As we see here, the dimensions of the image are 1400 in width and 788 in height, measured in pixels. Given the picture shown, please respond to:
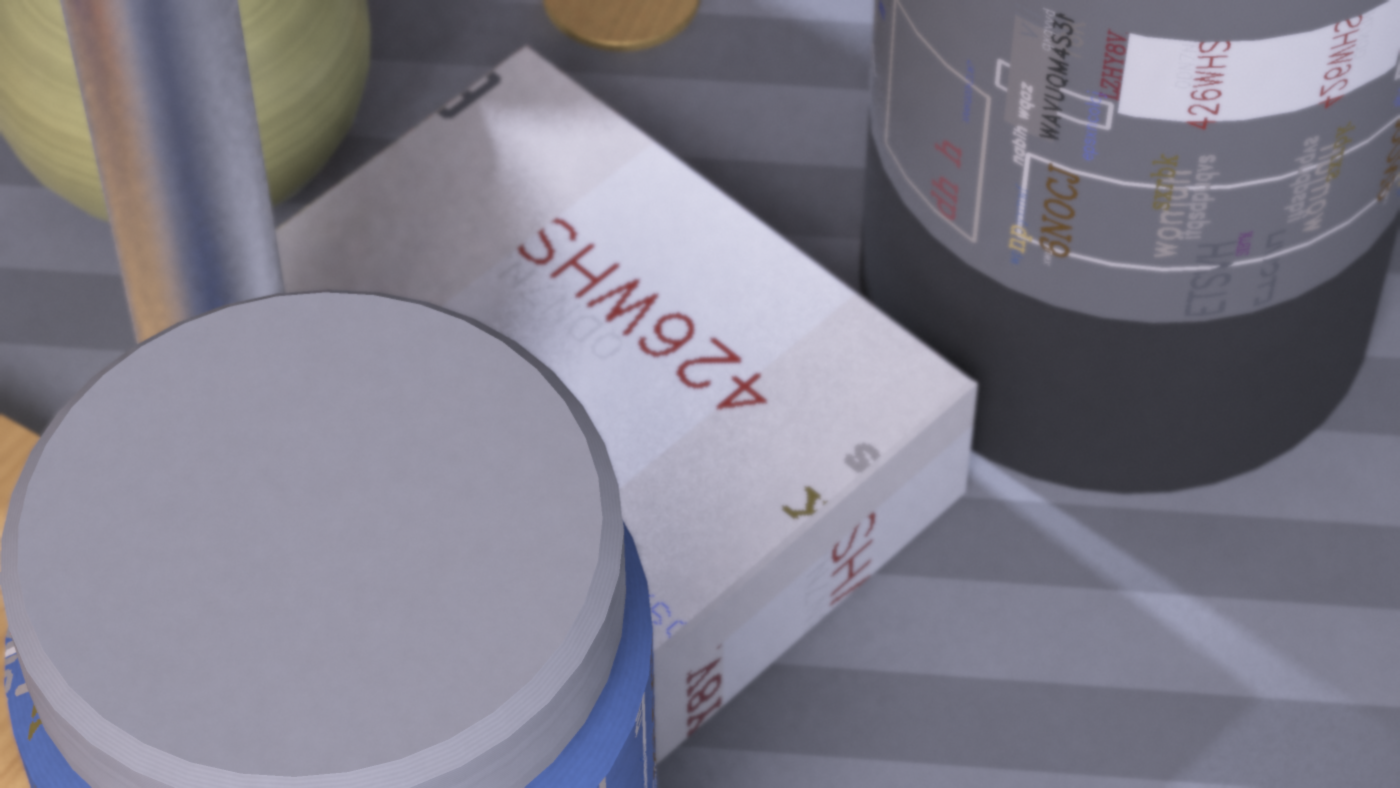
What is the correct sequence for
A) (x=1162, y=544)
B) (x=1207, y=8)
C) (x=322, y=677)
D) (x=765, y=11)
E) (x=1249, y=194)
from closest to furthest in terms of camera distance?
(x=322, y=677), (x=1207, y=8), (x=1249, y=194), (x=1162, y=544), (x=765, y=11)

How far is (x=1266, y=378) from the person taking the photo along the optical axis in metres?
0.462

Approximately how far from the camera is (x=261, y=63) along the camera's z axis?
1.537ft

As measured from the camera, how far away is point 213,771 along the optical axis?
30.9 centimetres

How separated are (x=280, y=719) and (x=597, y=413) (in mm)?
146

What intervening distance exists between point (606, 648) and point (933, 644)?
0.145 m

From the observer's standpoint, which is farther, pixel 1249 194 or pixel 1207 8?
pixel 1249 194

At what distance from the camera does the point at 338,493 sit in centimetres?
32.7

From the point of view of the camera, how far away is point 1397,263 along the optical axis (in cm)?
50.3

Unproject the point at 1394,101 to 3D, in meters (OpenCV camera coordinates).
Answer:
(0.088, -0.037, 0.426)

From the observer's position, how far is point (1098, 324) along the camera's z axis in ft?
1.469

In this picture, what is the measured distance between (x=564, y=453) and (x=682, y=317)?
134 mm

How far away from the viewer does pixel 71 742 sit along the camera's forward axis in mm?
317

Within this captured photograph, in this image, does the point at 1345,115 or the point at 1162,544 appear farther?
the point at 1162,544

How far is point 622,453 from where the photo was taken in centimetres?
44.9

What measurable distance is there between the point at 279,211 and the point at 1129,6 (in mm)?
159

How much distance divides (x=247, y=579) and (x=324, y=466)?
0.57 inches

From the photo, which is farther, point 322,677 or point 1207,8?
point 1207,8

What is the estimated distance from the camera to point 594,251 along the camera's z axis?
469 mm

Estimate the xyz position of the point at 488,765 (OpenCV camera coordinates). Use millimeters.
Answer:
(-20, 35, 314)

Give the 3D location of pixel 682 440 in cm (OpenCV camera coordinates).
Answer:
(-0.2, 0.6, 45.0)

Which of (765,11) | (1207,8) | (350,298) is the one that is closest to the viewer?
(350,298)

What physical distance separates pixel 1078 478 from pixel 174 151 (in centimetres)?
15.6
